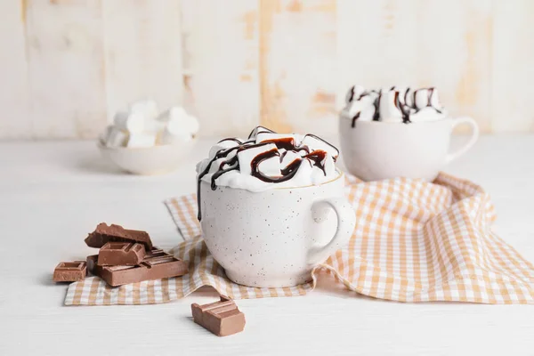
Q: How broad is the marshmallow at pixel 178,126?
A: about 3.7 centimetres
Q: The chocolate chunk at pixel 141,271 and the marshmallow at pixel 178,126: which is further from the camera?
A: the marshmallow
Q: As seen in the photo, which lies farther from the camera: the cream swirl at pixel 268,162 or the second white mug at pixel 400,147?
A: the second white mug
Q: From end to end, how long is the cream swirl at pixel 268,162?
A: about 10.2 centimetres
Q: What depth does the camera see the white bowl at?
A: about 122.3 centimetres
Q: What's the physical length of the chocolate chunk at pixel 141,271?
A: about 7.1 centimetres
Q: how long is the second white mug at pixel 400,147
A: about 12.8 centimetres
